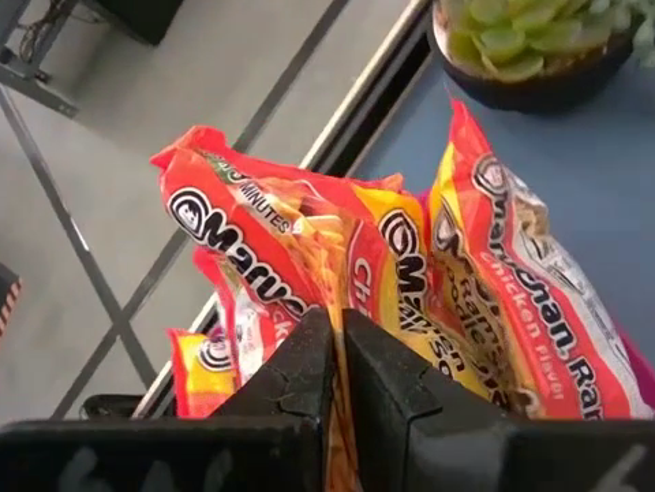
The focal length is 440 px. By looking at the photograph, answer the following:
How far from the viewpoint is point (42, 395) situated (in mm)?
1864

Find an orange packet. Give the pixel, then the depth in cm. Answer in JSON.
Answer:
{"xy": [304, 253], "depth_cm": 11.5}

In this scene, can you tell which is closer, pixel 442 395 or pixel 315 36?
pixel 442 395

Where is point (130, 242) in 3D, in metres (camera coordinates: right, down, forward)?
(-0.844, -0.015, 1.828)

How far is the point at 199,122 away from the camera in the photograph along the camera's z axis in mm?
1799

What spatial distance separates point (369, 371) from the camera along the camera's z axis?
0.251 feet

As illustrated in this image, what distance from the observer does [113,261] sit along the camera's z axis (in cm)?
185.6

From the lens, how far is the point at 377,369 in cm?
7.3

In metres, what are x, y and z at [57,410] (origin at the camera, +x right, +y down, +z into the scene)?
(-1.151, 0.703, 1.785)

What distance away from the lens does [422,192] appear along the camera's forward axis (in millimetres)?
282

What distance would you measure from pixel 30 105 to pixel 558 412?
345.7 cm

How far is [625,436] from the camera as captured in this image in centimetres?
3.7

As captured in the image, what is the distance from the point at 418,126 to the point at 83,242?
6.926 feet

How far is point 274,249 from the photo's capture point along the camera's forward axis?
0.12m

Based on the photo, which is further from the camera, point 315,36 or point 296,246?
point 315,36

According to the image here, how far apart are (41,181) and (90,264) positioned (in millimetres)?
851

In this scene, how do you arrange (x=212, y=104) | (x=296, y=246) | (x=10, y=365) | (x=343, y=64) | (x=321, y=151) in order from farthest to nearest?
(x=10, y=365)
(x=212, y=104)
(x=343, y=64)
(x=321, y=151)
(x=296, y=246)

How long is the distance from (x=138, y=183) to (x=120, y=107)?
21.10 inches
